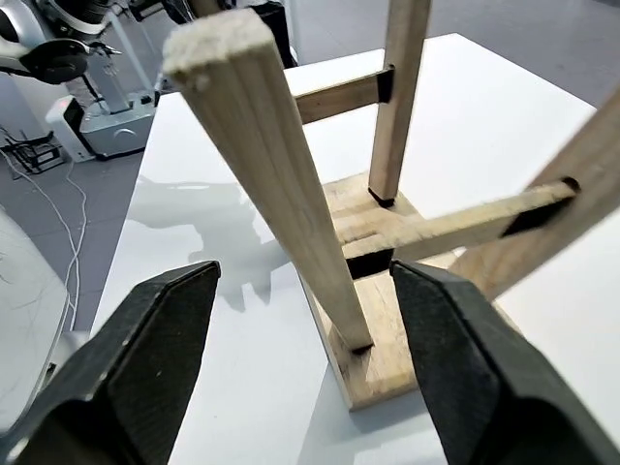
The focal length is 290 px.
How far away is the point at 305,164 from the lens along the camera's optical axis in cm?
7.2

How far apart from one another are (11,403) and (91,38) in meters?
0.327

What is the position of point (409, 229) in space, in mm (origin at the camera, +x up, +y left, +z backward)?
(9, -41, -118)

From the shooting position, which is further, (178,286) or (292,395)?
(292,395)

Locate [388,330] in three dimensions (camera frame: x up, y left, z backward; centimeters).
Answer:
(-6.0, -6.1, -22.1)

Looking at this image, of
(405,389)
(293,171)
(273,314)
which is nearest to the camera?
(293,171)

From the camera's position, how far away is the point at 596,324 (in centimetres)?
22.9

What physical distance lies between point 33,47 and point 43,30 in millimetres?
18

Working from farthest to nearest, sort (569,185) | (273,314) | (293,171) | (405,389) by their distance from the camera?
(273,314), (405,389), (569,185), (293,171)

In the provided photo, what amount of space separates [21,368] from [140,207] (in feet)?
0.794

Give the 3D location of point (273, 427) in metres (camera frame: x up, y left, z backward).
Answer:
(-0.127, 0.024, -0.211)

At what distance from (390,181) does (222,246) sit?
19.8 centimetres

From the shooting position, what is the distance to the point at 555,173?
5.21 inches

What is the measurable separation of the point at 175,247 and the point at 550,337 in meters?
0.371

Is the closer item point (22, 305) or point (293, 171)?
point (293, 171)

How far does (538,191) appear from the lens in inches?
4.94

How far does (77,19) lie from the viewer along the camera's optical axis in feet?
0.873

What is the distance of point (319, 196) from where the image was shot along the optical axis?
3.24 inches

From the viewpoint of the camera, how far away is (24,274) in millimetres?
235

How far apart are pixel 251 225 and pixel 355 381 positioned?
216 mm

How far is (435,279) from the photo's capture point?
73 millimetres

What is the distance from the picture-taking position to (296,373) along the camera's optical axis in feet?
0.761

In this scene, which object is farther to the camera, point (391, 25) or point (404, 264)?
point (391, 25)
